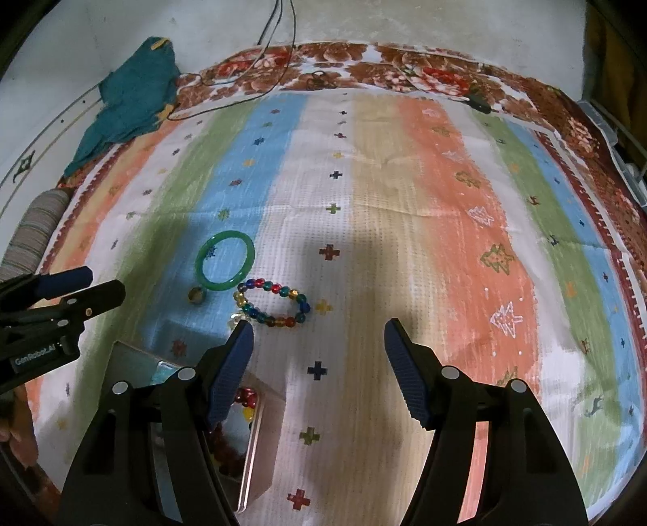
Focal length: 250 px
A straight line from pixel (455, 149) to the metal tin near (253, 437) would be 448 mm long.
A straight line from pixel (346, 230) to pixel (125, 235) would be 330 mm long.
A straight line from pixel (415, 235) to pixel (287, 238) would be 136 mm long.
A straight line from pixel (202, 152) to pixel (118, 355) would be 372 mm long.
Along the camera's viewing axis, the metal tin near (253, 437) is 115 mm out.
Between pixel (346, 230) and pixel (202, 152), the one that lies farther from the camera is pixel (202, 152).
